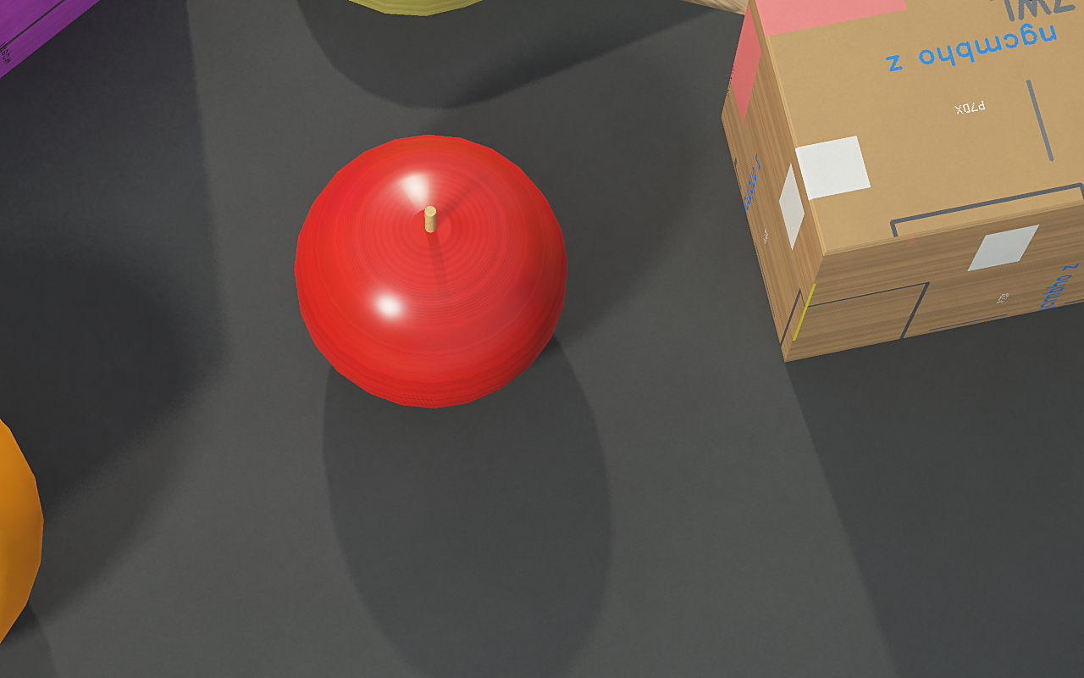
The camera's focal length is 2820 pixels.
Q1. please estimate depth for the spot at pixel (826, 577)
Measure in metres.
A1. 0.678 metres.

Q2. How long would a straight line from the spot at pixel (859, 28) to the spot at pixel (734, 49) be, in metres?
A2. 0.085 metres.

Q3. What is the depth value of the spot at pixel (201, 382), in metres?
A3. 0.688 metres.

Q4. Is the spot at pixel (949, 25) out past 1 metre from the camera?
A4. No.

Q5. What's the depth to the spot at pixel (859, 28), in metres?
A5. 0.639 metres.

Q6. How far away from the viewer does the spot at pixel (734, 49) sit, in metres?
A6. 0.721 metres.

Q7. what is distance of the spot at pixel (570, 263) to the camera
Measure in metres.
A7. 0.701 metres.

